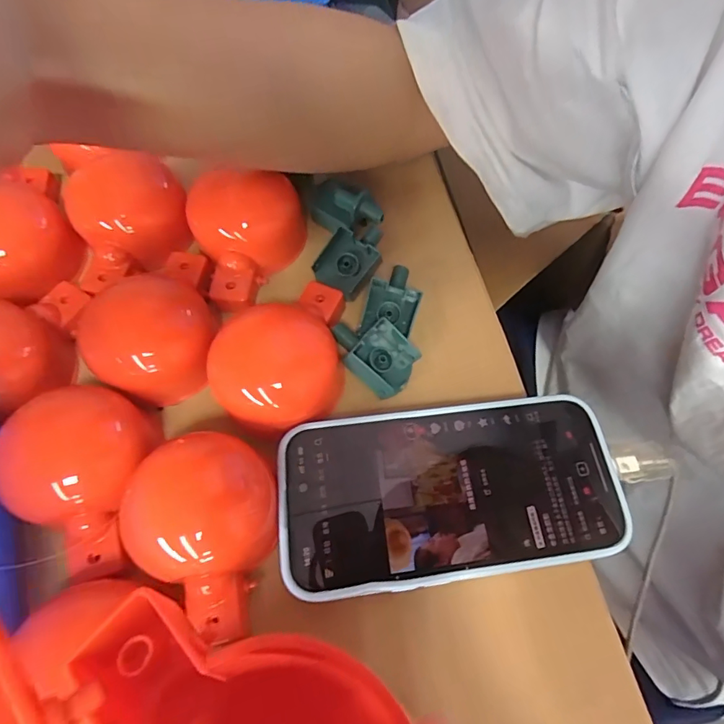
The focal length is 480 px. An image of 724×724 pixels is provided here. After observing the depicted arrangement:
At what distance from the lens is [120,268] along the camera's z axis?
26.5 cm

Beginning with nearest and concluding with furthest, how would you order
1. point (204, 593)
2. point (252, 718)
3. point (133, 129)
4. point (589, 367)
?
point (252, 718) → point (133, 129) → point (204, 593) → point (589, 367)

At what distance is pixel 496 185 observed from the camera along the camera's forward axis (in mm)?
292

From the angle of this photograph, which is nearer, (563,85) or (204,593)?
(204,593)

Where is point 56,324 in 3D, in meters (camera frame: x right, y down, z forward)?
(-0.152, -0.018, 0.251)

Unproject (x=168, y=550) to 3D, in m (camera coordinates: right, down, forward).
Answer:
(-0.075, 0.074, 0.190)

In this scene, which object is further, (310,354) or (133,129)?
(310,354)

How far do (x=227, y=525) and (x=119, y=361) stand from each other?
9.5 cm

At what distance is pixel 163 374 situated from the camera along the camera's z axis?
0.23m

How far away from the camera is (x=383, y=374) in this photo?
23.7 cm

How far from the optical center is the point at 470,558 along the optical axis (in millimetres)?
194

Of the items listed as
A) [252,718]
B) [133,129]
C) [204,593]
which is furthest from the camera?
[204,593]

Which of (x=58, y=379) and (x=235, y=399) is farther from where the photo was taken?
(x=58, y=379)

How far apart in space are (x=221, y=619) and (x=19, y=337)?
16.2cm

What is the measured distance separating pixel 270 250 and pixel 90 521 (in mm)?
153

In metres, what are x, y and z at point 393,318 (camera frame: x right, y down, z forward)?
(0.017, -0.023, 0.251)

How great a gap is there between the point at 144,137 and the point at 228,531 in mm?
147

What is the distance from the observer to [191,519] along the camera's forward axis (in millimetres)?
197

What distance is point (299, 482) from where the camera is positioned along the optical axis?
21.0cm

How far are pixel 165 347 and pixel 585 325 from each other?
30.2cm

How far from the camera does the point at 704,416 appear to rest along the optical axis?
0.866 ft

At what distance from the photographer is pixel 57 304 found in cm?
25.7

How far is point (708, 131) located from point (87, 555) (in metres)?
0.33
